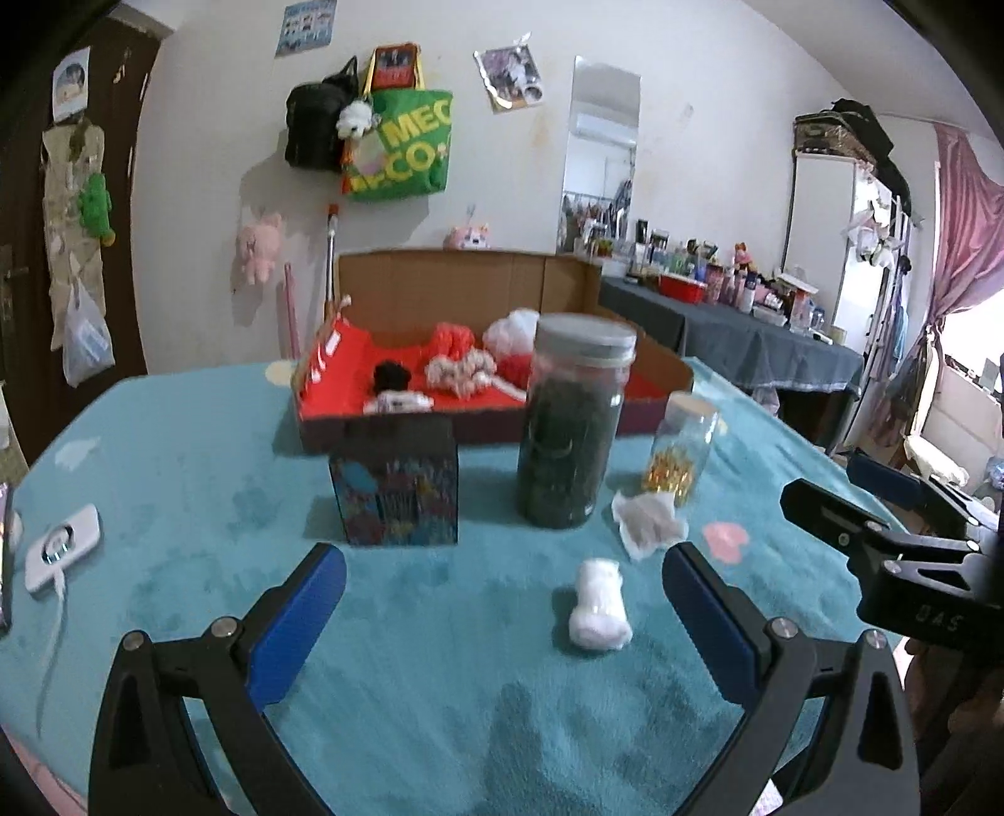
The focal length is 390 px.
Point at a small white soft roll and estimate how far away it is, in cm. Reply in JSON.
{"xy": [599, 606], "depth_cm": 17.0}
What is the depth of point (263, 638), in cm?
6.1
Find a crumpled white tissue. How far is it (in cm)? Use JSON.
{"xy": [649, 524], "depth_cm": 23.9}
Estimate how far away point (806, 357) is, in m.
0.989
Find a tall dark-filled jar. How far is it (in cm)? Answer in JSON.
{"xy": [574, 420], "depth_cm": 20.5}
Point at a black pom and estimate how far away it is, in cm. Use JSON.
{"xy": [392, 376], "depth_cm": 36.7}
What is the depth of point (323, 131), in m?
0.771
